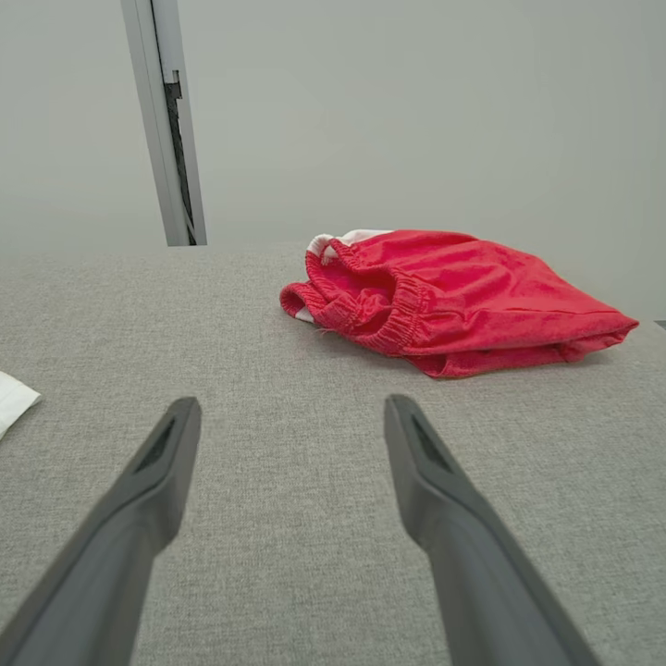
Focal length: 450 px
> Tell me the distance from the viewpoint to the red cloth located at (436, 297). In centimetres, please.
I'd estimate 25.2 centimetres.
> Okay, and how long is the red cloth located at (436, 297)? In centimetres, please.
It's about 18.3 centimetres long.
